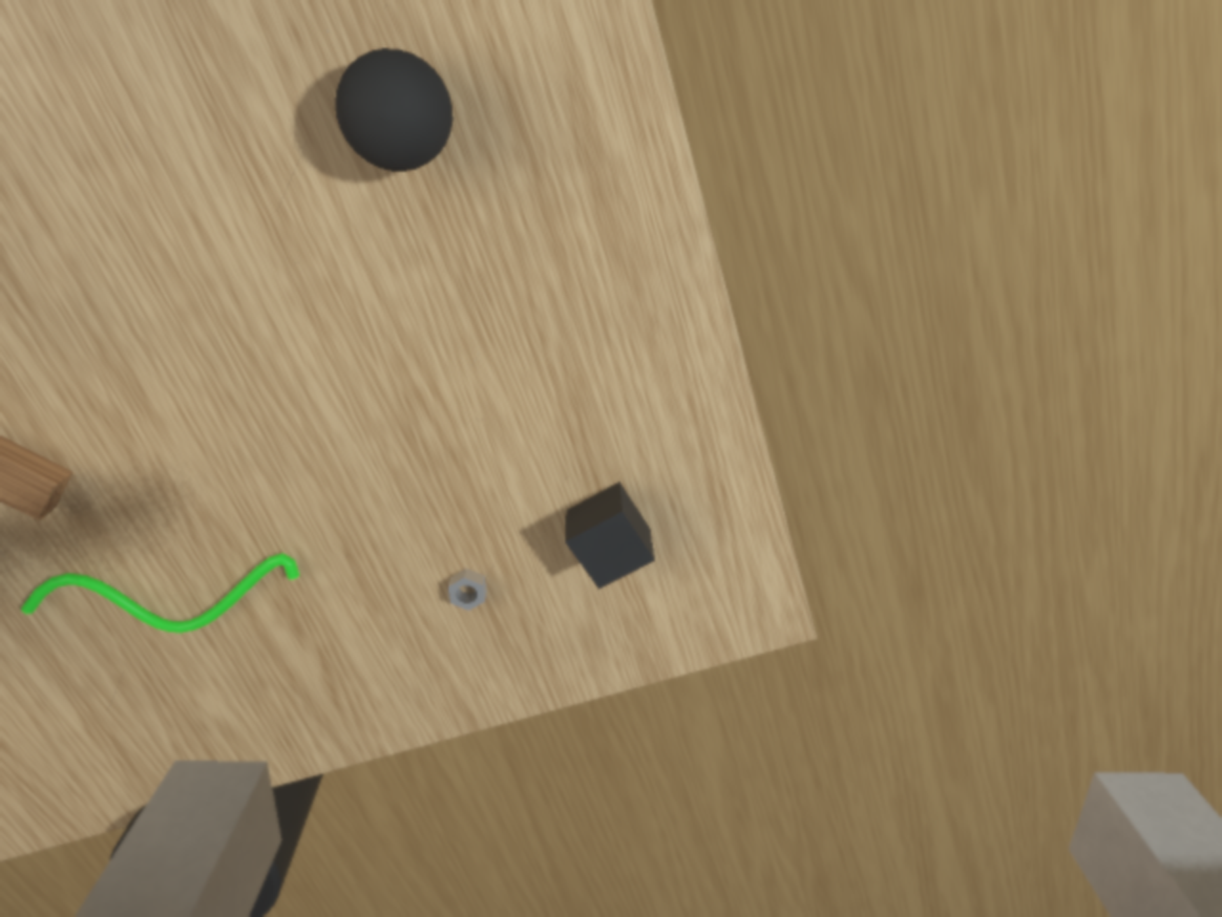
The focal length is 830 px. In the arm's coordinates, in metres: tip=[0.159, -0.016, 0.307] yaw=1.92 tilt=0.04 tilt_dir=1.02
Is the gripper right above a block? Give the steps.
Block: at (608, 535)
Where the gripper would land: (606, 262)
Error right in the picture ≈ 0.002 m
Error up in the picture ≈ -0.110 m
Picture right, in the arm's axes = (cos(yaw), sin(yaw)) = (cos(1.92), sin(1.92)) = (-0.342, 0.940)
Picture up, in the arm's axes = (-sin(yaw), cos(yaw)) = (-0.940, -0.342)
Move = error right × picture right + error up × picture up = 0.002 × (-0.342, 0.940) + (-0.110) × (-0.940, -0.342) = (0.103, 0.040) m
Goal = tip + move = (0.159, -0.016) + (0.103, 0.040) = (0.262, 0.024) m
Length of the move = √(0.103² + 0.040²) = 0.110 m
Lined up (within 0.02 m)? 0.110 ≥ 0.02, so no
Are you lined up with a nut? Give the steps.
Nut: at (464, 597)
Where the gripper would land: (606, 262)
Error right in the picture ≈ -0.063 m
Error up in the picture ≈ -0.159 m
Picture right, in the arm's axes = (cos(yaw), sin(yaw)) = (cos(1.92), sin(1.92)) = (-0.342, 0.940)
Picture up, in the arm's axes = (-sin(yaw), cos(yaw)) = (-0.940, -0.342)
Move = error right × picture right + error up × picture up = -0.063 × (-0.342, 0.940) + (-0.159) × (-0.940, -0.342) = (0.171, -0.005) m
Goal = tip + move = (0.159, -0.016) + (0.171, -0.005) = (0.330, -0.021) m
Length of the move = √(0.171² + (-0.005)²) = 0.171 m
Lined up (within 0.02 m)? 0.171 ≥ 0.02, so no
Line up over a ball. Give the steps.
Ball: at (394, 109)
Where the gripper would land: (606, 262)
Error right in the picture ≈ -0.072 m
Error up in the picture ≈ 0.056 m
Picture right, in the arm's axes = (cos(yaw), sin(yaw)) = (cos(1.92), sin(1.92)) = (-0.342, 0.940)
Picture up, in the arm's axes = (-sin(yaw), cos(yaw)) = (-0.940, -0.342)
Move = error right × picture right + error up × picture up = -0.072 × (-0.342, 0.940) + 0.056 × (-0.940, -0.342) = (-0.028, -0.087) m
Goal = tip + move = (0.159, -0.016) + (-0.028, -0.087) = (0.131, -0.103) m
Length of the move = √((-0.028)² + (-0.087)²) = 0.091 m
Lined up already (within 0.02 m)? 0.091 ≥ 0.02, so no
